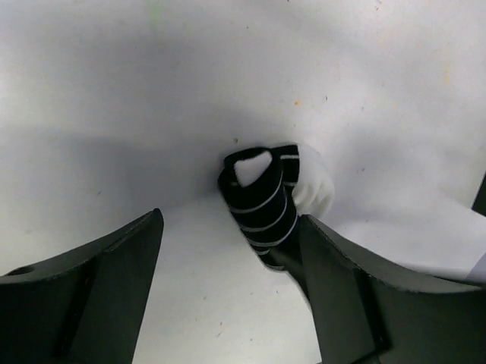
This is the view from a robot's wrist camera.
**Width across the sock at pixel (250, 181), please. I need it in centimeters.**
3.6

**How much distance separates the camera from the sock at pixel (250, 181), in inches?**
6.1

